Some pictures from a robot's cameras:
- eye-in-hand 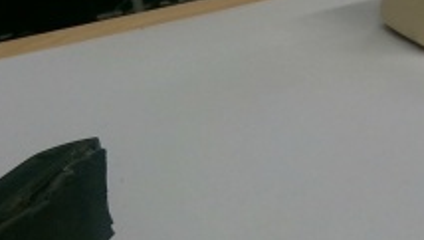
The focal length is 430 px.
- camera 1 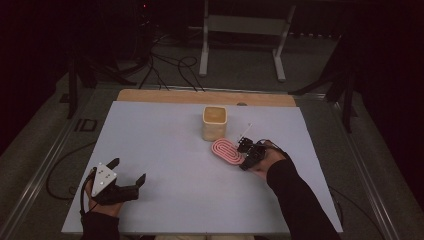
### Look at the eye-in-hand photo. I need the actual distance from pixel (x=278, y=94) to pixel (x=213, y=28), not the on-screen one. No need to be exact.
13 cm

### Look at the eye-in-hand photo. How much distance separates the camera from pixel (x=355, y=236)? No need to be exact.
19 cm

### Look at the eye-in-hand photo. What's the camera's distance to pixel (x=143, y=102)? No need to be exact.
31 cm

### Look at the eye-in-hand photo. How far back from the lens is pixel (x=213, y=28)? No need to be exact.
41 cm

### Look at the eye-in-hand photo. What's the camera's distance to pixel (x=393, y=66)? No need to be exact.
31 cm

